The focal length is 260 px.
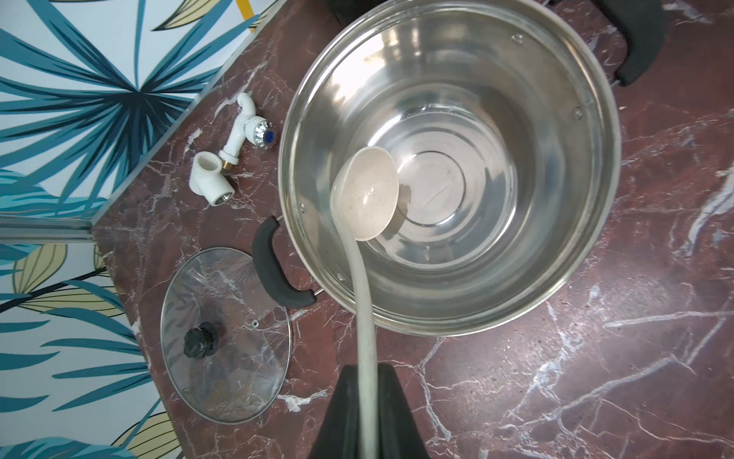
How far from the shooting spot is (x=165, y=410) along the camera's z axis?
469mm

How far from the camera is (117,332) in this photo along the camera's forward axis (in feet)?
1.579

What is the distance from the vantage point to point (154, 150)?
1.476 ft

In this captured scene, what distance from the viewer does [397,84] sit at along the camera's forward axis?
0.885 feet

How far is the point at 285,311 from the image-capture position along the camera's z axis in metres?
0.359

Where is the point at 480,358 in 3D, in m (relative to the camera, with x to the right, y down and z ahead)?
(0.131, 0.140, 0.294)

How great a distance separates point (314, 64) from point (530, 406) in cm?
39.3

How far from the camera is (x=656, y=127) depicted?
0.847ft

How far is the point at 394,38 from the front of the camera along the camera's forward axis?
0.231 m

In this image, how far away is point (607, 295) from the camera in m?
0.264

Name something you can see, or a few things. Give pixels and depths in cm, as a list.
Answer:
- steel pot [556, 131]: 21.3 cm

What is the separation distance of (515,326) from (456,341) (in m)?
0.066

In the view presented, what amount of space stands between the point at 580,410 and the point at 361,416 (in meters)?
0.323

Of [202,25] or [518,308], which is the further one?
[202,25]

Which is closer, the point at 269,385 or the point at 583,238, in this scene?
the point at 583,238

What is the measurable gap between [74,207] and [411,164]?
0.625 m

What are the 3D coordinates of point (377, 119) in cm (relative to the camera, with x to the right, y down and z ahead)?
(1.2, -11.7, 29.4)
